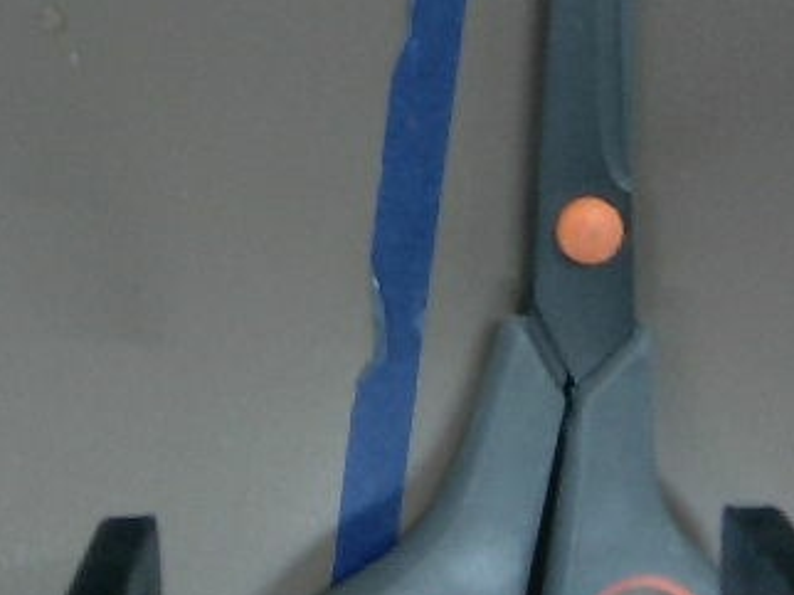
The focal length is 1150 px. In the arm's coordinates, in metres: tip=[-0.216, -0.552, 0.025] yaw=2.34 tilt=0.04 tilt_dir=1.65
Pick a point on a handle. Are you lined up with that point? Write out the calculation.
Handle: pixel (457, 574)
Where the gripper would land: (420, 474)
Error right in the picture ≈ 0.005 m
Error up in the picture ≈ -0.016 m
Picture right, in the arm's axes = (cos(yaw), sin(yaw)) = (cos(2.34), sin(2.34)) = (-0.696, 0.718)
Picture up, in the arm's axes = (-sin(yaw), cos(yaw)) = (-0.718, -0.696)
Move = error right · picture right + error up · picture up = 0.005 · (-0.696, 0.718) + (-0.016) · (-0.718, -0.696) = (0.008, 0.015) m
Goal = tip + move = (-0.216, -0.552) + (0.008, 0.015) = (-0.208, -0.537) m
Distance to move = √(0.008² + 0.015²) = 0.017 m
Lined up (within 0.02 m)? 0.017 < 0.02, so yes
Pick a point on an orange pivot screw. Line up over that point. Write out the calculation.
Orange pivot screw: pixel (588, 228)
Where the gripper would land: (420, 474)
Error right in the picture ≈ 0.026 m
Error up in the picture ≈ 0.041 m
Picture right, in the arm's axes = (cos(yaw), sin(yaw)) = (cos(2.34), sin(2.34)) = (-0.696, 0.718)
Picture up, in the arm's axes = (-sin(yaw), cos(yaw)) = (-0.718, -0.696)
Move = error right · picture right + error up · picture up = 0.026 · (-0.696, 0.718) + 0.041 · (-0.718, -0.696) = (-0.048, -0.010) m
Goal = tip + move = (-0.216, -0.552) + (-0.048, -0.010) = (-0.264, -0.562) m
Distance to move = √((-0.048)² + (-0.010)²) = 0.049 m
Lined up before the move (within 0.02 m)? 0.049 ≥ 0.02, so no
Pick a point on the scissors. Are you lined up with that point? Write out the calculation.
Scissors: pixel (551, 517)
Where the gripper would land: (420, 474)
Error right in the picture ≈ 0.021 m
Error up in the picture ≈ -0.007 m
Picture right, in the arm's axes = (cos(yaw), sin(yaw)) = (cos(2.34), sin(2.34)) = (-0.696, 0.718)
Picture up, in the arm's axes = (-sin(yaw), cos(yaw)) = (-0.718, -0.696)
Move = error right · picture right + error up · picture up = 0.021 · (-0.696, 0.718) + (-0.007) · (-0.718, -0.696) = (-0.010, 0.020) m
Goal = tip + move = (-0.216, -0.552) + (-0.010, 0.020) = (-0.226, -0.532) m
Distance to move = √((-0.010)² + 0.020²) = 0.022 m
Lined up (within 0.02 m)? 0.022 ≥ 0.02, so no
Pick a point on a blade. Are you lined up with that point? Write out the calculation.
Blade: pixel (583, 307)
Where the gripper would land: (420, 474)
Error right in the picture ≈ 0.025 m
Error up in the picture ≈ 0.029 m
Picture right, in the arm's axes = (cos(yaw), sin(yaw)) = (cos(2.34), sin(2.34)) = (-0.696, 0.718)
Picture up, in the arm's axes = (-sin(yaw), cos(yaw)) = (-0.718, -0.696)
Move = error right · picture right + error up · picture up = 0.025 · (-0.696, 0.718) + 0.029 · (-0.718, -0.696) = (-0.038, -0.002) m
Goal = tip + move = (-0.216, -0.552) + (-0.038, -0.002) = (-0.254, -0.554) m
Distance to move = √((-0.038)² + (-0.002)²) = 0.038 m
Lined up (within 0.02 m)? 0.038 ≥ 0.02, so no
